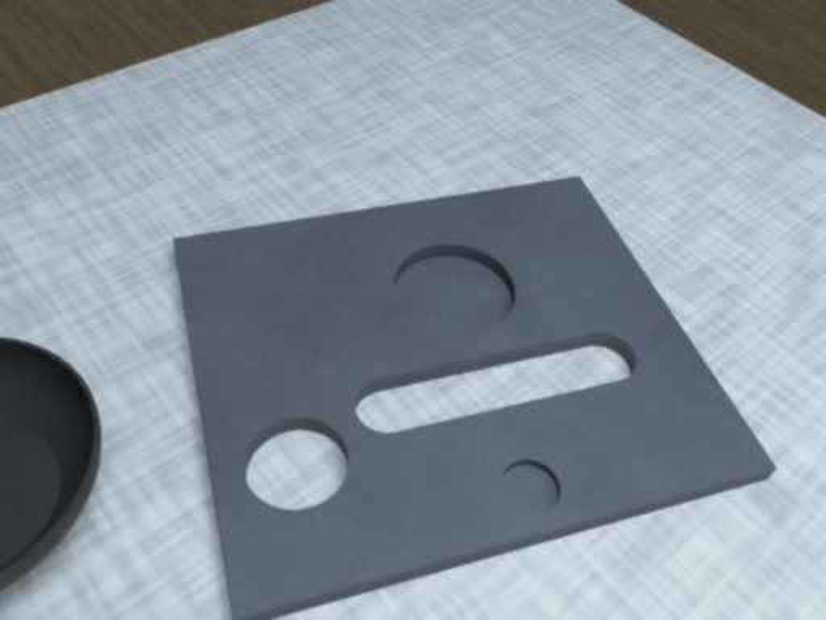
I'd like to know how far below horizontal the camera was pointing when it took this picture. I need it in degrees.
Approx. 49°
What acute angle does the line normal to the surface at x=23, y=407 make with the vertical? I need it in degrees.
Approx. 41°
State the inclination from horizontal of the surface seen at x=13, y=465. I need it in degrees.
Approx. 0°
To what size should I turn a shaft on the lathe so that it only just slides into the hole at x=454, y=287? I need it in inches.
Approx. 2in
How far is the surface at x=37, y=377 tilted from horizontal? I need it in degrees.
Approx. 61°
